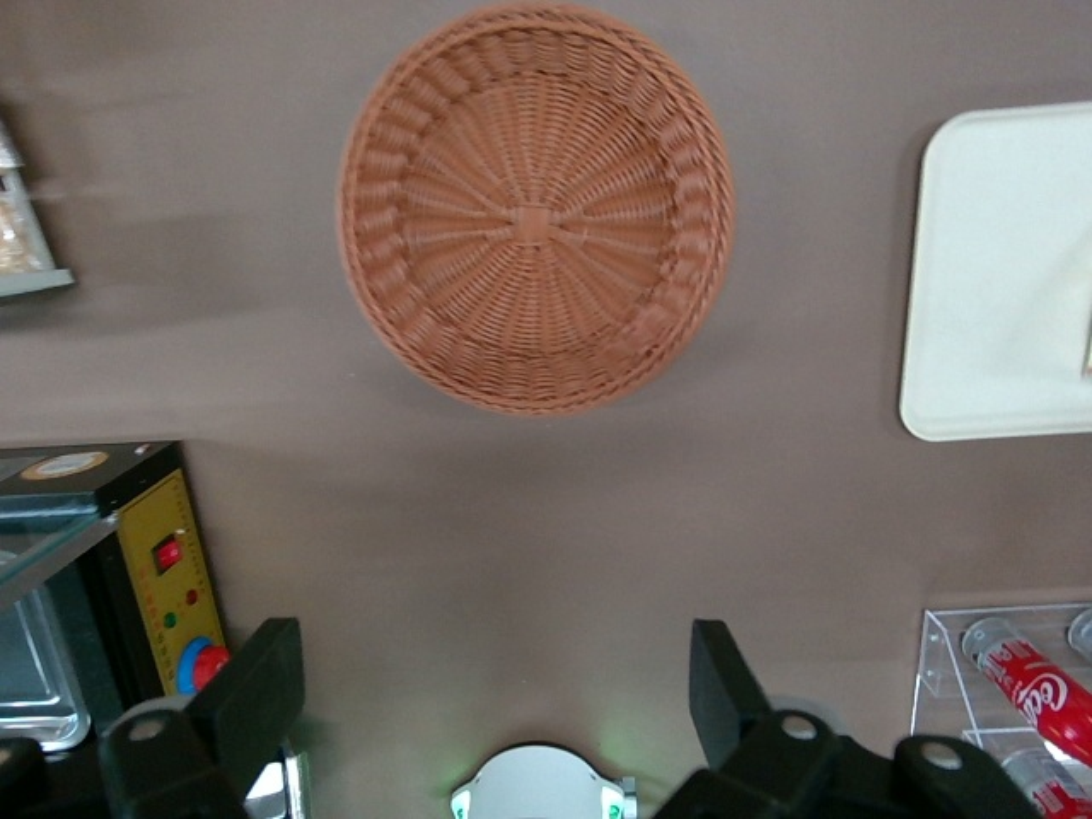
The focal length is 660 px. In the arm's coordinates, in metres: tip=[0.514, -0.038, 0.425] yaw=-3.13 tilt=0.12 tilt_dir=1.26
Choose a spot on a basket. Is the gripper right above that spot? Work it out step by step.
Basket: at (536, 195)
Where the gripper would land: (551, 345)
Gap right in the picture ~ -0.012 m
Gap up in the picture ~ 0.120 m
Picture right, in the arm's axes = (cos(yaw), sin(yaw)) = (cos(-3.13), sin(-3.13)) = (-1.000, -0.012)
Picture up, in the arm's axes = (-sin(yaw), cos(yaw)) = (0.012, -1.000)
Move = gap right * picture right + gap up * picture up = -0.012 * (-1.000, -0.012) + 0.120 * (0.012, -1.000) = (0.013, -0.120) m
Target = tip + move = (0.514, -0.038) + (0.013, -0.120) = (0.527, -0.158) m
Distance to move = sqrt(0.013**2 + (-0.120)**2) = 0.121 m
Lined up (within 0.02 m)? 0.121 >= 0.02, so no
